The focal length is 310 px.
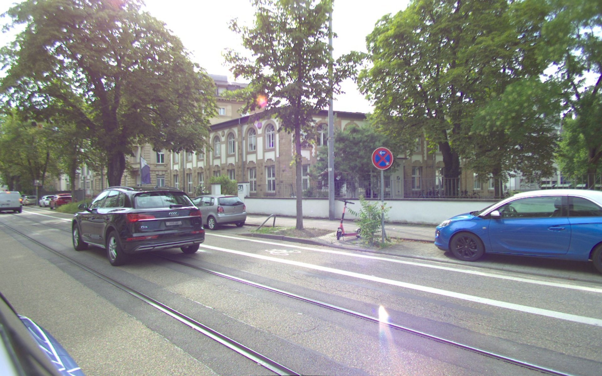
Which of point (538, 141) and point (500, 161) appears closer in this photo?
point (538, 141)

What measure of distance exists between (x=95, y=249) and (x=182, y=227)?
132 inches

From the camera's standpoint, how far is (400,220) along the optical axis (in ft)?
41.2

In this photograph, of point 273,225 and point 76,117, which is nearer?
point 273,225

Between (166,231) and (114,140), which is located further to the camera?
(114,140)

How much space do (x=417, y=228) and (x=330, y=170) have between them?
7455 mm

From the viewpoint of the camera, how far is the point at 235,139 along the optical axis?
97.7 feet

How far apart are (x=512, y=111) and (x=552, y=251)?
11627mm

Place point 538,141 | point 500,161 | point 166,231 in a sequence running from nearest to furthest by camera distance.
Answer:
point 166,231 → point 538,141 → point 500,161

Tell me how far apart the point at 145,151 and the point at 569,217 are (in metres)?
49.2

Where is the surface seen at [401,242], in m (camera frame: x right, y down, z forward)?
(3.03, 1.57, 9.03)

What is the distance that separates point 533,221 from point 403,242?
11.5 feet

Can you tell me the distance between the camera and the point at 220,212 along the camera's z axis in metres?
6.25

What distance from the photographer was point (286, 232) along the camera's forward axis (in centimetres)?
1056

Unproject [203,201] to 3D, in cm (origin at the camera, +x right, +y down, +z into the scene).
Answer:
(-207, 32, 702)

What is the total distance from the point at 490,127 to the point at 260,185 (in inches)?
693

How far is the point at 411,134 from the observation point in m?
20.1

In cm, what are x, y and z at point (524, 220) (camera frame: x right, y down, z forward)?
(441, 63, 604)

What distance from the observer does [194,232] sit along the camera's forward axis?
229 inches

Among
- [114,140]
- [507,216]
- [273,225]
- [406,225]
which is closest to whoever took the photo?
[507,216]

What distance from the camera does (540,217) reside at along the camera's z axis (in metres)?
5.89

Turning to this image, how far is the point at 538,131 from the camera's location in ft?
51.0

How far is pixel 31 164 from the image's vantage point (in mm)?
43862
